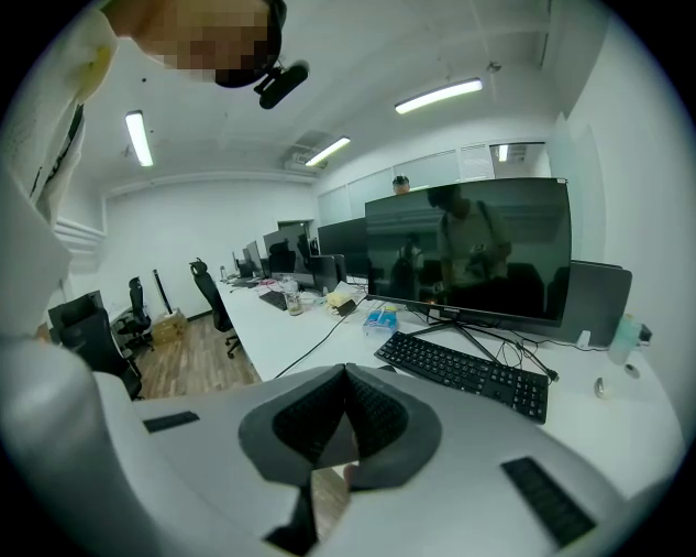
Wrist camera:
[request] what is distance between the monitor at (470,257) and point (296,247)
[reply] Around 84.9 cm
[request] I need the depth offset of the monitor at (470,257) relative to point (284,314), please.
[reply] Around -45.9 cm
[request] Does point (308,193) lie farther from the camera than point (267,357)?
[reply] Yep
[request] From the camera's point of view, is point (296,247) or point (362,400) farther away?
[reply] Point (296,247)
